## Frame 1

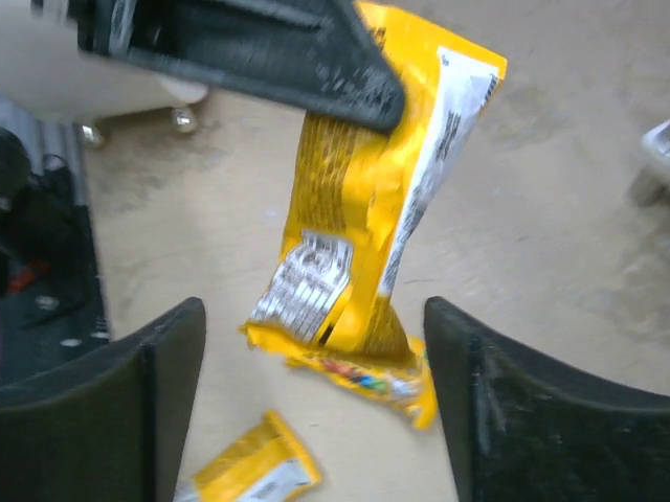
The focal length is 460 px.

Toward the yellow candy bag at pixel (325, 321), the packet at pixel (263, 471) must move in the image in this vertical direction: up.
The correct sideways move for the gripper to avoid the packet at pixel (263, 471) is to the right.
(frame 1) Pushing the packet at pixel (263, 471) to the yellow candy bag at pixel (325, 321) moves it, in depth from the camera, closer
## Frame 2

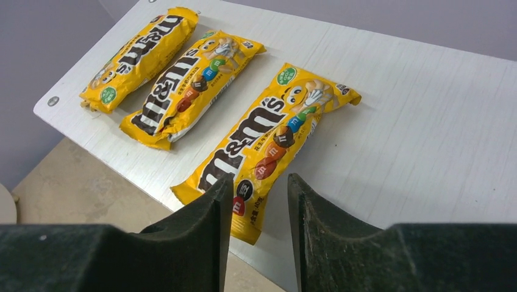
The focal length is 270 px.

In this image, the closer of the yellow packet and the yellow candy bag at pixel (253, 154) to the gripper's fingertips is the yellow candy bag.
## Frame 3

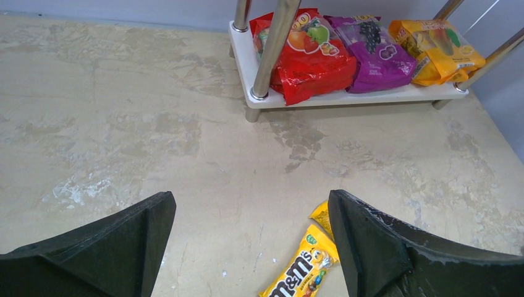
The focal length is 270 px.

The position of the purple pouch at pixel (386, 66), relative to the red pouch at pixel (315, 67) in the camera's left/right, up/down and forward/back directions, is 0.140 m to the right, 0.026 m up and 0.073 m forward.
